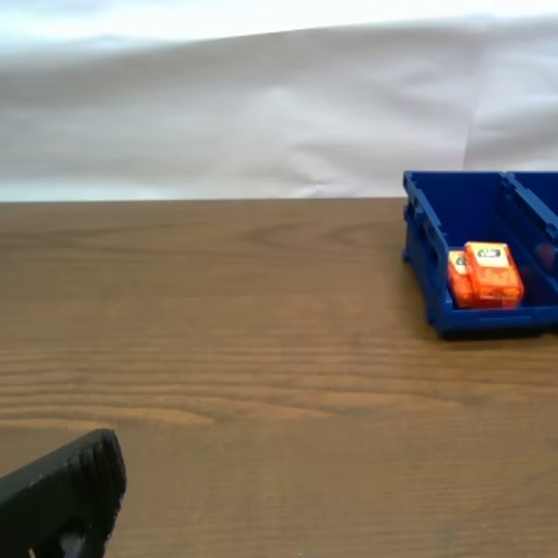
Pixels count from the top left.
Q1. How wide do my fingers need to spread to hold the orange box seen at x=498, y=287?
A1. 1.5 inches

Q2. Tell me the distance from the camera to the orange box seen at x=498, y=287.
A2. 15.0 inches

Q3. Estimate the true distance between the plain white sheet seen at x=64, y=99 and the orange box seen at x=498, y=287.
A3. 19.0 inches

